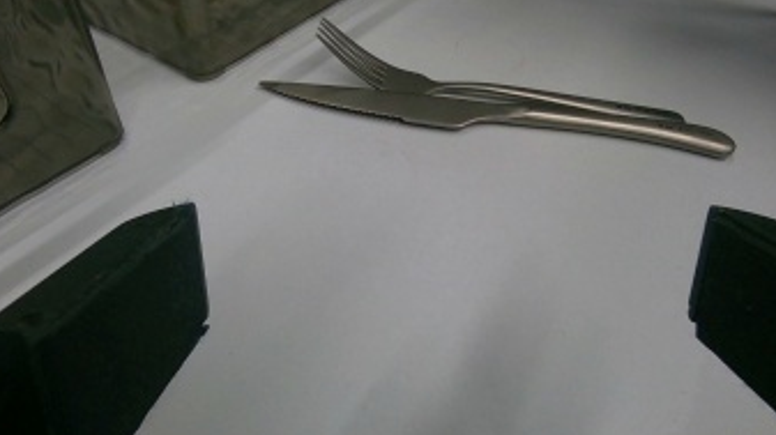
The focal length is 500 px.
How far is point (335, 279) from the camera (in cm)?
17.4
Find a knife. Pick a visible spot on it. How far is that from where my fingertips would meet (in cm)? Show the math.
Where the fingertips would meet: at (448, 217), depth ≈ 11.2 cm
Knife: at (447, 113), depth ≈ 23.6 cm
Forward = object depth - fingertip depth = 23.6 - 11.2 = 12.4 cm
Right of the fingertips ≈ 1.2 cm
Down from the fingertips ≈ -4.1 cm
Distance = sqrt(forward^2 + right^2 + down^2) = sqrt(12.4^2 + 1.2^2 + (-4.1)^2) = 13.1 cm
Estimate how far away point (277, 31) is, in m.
0.265
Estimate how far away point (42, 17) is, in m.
0.157
